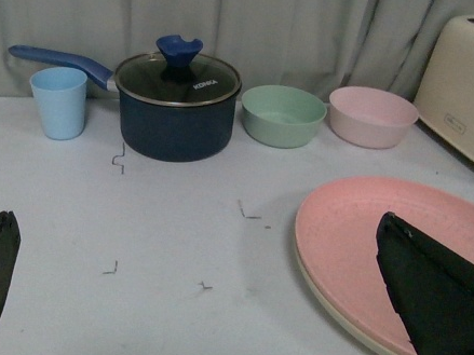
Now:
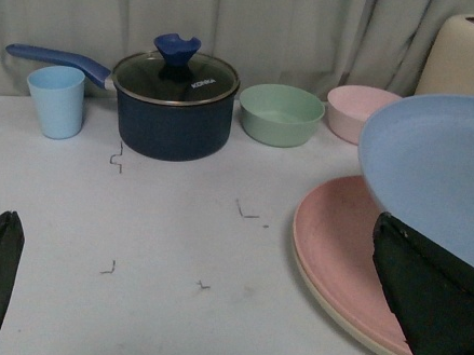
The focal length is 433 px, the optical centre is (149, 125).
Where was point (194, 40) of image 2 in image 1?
[196, 41]
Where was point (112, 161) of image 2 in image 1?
[114, 162]
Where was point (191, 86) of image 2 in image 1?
[193, 88]
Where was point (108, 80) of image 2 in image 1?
[110, 81]
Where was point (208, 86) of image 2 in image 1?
[210, 87]
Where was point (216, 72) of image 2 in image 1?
[218, 74]
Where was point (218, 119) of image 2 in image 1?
[220, 120]
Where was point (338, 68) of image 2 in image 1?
[340, 69]
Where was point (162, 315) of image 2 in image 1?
[164, 316]
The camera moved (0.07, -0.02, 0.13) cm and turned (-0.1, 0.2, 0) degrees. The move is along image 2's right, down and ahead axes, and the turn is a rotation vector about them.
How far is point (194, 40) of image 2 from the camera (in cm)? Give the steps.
Match in image 1: (196, 41)
Lens distortion: small
Corrected for the turn = (196, 41) rotated by (0.1, -0.2, 0) degrees = (194, 40)
Disparity in x = 194 - 194 = 0 px, too small to triangulate
Depth ≈ 56.4 cm
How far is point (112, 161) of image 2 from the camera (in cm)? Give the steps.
Match in image 1: (114, 162)
Lens distortion: small
Corrected for the turn = (114, 162) rotated by (0.1, -0.2, 0) degrees = (112, 161)
Disparity in x = 112 - 112 = 0 px, too small to triangulate
Depth ≈ 56.6 cm
